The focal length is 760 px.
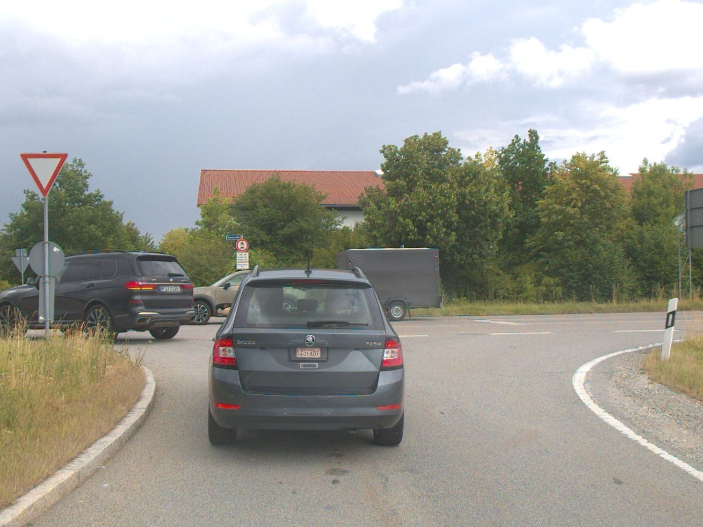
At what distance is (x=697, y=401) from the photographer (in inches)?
340

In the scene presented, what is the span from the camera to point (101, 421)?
6318 mm

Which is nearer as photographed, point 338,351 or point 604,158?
point 338,351

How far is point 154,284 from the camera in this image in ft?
49.1

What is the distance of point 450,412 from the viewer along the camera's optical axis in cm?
791

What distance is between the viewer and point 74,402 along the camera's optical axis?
737 centimetres

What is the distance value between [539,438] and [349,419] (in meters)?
2.08

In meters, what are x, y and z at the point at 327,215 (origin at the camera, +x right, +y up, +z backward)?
(-1.42, 2.64, -43.98)

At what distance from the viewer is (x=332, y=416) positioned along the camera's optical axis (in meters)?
5.56

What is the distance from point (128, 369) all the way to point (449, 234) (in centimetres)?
2688

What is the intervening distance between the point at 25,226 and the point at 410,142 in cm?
2691

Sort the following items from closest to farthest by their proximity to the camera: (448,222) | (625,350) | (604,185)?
(625,350)
(448,222)
(604,185)

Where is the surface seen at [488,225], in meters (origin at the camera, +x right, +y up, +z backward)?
(6.64, 1.78, -36.84)

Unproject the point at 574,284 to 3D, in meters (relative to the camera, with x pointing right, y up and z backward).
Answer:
(10.86, -0.95, -37.17)

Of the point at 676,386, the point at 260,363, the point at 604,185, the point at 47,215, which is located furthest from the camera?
the point at 47,215

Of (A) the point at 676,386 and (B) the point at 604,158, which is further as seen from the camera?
(B) the point at 604,158

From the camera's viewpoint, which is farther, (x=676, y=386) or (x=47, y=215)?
(x=47, y=215)

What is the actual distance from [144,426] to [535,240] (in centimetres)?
3850

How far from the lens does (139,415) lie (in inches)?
279

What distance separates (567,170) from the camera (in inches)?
1569

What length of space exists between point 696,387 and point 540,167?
3626 cm

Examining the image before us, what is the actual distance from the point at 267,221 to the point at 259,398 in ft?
124

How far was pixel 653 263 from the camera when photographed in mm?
38062
